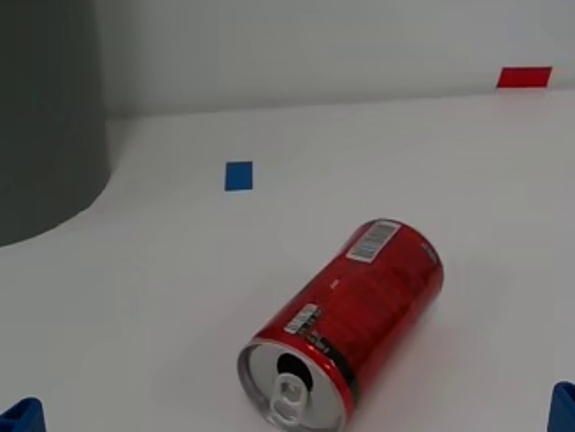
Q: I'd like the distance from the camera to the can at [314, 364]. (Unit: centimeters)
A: 26.8 centimeters.
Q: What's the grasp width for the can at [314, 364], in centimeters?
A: 4.6 centimeters.
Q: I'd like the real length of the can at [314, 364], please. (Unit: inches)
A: 4.4 inches.
